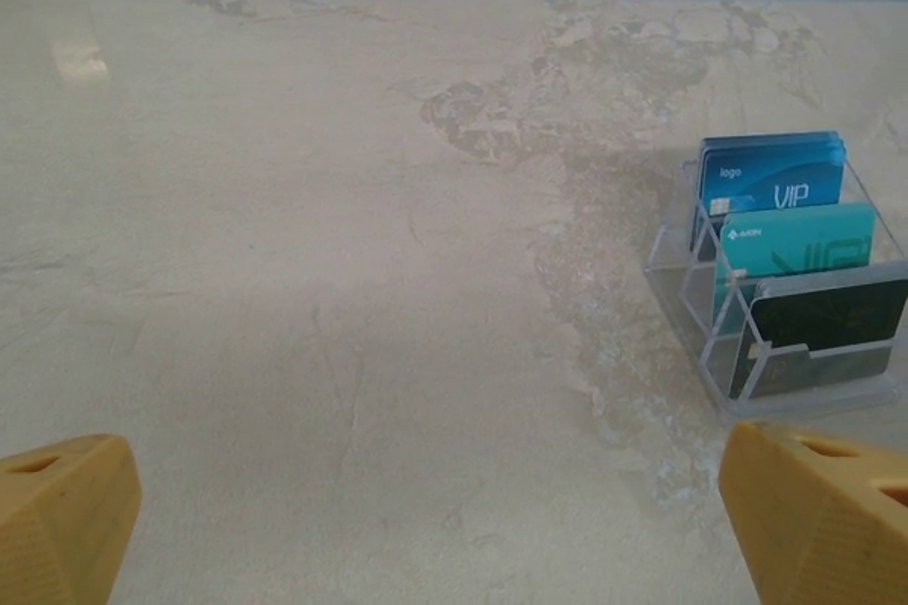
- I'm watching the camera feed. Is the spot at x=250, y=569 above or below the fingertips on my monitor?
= below
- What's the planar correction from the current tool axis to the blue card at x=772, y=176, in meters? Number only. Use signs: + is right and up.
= (+0.180, -0.031)
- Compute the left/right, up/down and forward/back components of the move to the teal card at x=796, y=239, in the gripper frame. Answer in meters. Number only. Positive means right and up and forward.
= (+0.186, -0.056, +0.193)
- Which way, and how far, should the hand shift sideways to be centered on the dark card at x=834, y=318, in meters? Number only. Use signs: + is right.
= +0.196
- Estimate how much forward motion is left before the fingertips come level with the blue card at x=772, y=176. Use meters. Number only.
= 0.217
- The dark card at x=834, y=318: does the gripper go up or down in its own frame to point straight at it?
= down
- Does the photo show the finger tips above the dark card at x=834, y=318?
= no
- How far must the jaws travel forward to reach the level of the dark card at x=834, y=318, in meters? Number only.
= 0.165
